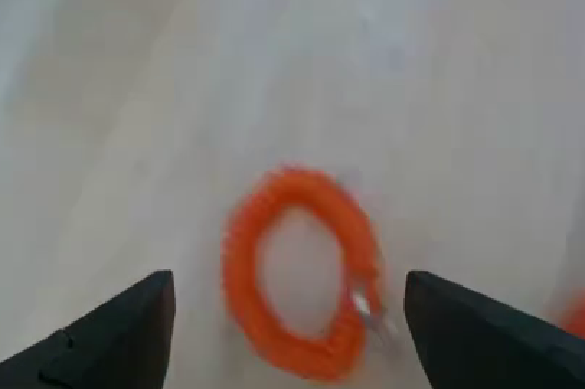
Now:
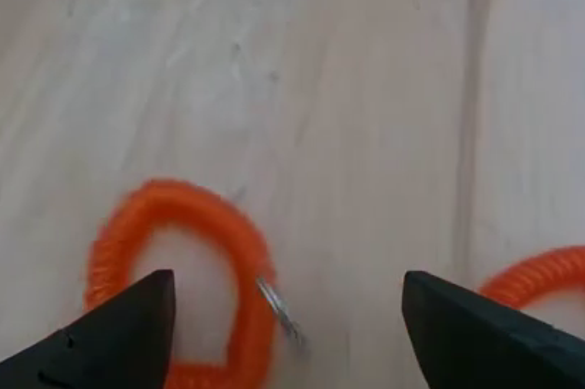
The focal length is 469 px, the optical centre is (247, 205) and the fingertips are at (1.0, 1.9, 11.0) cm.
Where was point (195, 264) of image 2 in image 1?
[313, 246]
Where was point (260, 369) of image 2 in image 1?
[349, 357]
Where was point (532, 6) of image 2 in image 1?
out of view
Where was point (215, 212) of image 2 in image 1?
[332, 204]
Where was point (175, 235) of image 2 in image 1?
[299, 216]
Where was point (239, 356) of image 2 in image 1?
[336, 340]
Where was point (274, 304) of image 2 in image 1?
[358, 306]
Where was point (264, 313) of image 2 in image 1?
[353, 308]
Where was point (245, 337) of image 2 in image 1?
[342, 324]
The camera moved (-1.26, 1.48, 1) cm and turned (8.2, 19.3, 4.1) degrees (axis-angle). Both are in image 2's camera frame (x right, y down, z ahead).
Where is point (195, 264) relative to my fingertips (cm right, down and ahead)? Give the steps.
In image 1: (313, 246)
Lens distortion: small
Without the rotation = (313, 246) rotated by (-8.2, -19.3, -4.1) degrees = (158, 317)
Shift in y = 317 - 264 = 53 px
Pixels from centre = 317 - 205 = 112 px
Depth = (focal length * move down - pixels from centre * move ahead) / shift = (469 * 1.48 - 112 * 1) / 53 = (694.12 - 112) / 53 = 582.12 / 53 = 11.0 cm
Right of the camera = (x - centre x) * depth / focal length = (195 - 247) * 11.0 / 469 = -1.2 cm
Down from the camera = (y - centre y) * depth / focal length = (264 - 205) * 11.0 / 469 = 1.4 cm
From the fingertips = (right, down, depth) - fingertips = (-1.2, 1.4, 11.0) - (1.0, 1.9, 11.0) = (-2.2, -0.5, 0.0) cm
Between the fingers? maybe
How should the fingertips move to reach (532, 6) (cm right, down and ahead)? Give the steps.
In image 1: out of view, so can't triangulate
Depth ≈ 16.6 cm
Right of the camera = (x - centre x) * depth / focal length = (532 - 247) * 16.6 / 469 = 10.1 cm
Down from the camera = (y - centre y) * depth / focal length = (6 - 205) * 16.6 / 469 = -7.0 cm
From the fingertips = (right, down, depth) - fingertips = (10.1, -7.0, 16.6) - (1.0, 1.9, 11.0) = (9.1, -8.9, 5.6) cm
Between the fingers? no
